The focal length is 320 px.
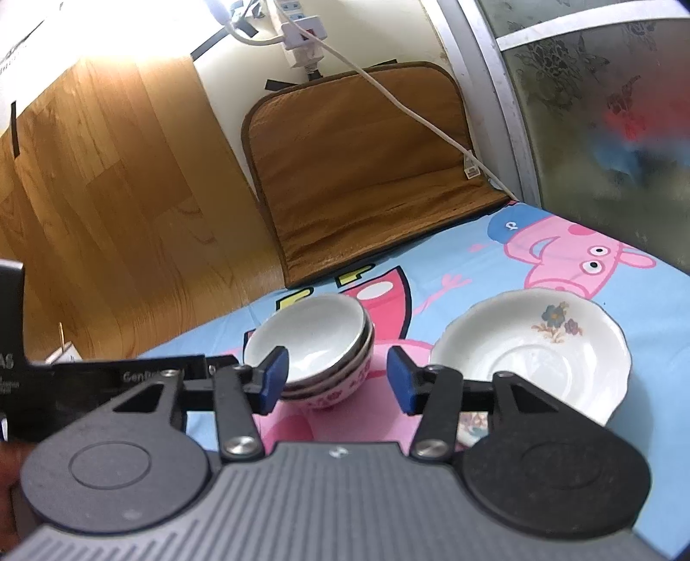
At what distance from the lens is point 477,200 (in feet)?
1.376

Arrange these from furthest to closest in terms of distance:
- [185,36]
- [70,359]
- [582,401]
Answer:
[70,359] → [185,36] → [582,401]

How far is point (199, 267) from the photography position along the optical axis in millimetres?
516

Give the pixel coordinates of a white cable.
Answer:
(433,128)

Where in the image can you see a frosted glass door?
(604, 121)

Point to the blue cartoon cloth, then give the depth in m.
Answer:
[495, 276], 0.271 m

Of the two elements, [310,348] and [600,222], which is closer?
[310,348]

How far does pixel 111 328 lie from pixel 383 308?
0.531 m

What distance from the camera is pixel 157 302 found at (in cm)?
51.9

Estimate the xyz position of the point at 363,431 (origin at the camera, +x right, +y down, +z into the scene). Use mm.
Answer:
(18, 99, 189)

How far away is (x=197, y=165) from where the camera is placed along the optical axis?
454mm

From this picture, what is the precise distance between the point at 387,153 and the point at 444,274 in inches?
10.03

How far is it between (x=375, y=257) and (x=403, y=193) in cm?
14.2

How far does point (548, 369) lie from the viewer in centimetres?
14.7

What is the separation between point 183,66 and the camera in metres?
0.386

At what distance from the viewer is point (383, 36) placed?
0.429 metres

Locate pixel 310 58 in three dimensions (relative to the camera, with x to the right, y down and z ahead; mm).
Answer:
(-36, -324, 398)

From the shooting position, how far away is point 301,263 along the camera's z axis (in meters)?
0.501

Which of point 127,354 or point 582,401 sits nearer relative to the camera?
point 582,401

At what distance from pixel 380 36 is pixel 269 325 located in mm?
497

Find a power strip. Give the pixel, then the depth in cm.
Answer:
[294, 34], 35.1 cm
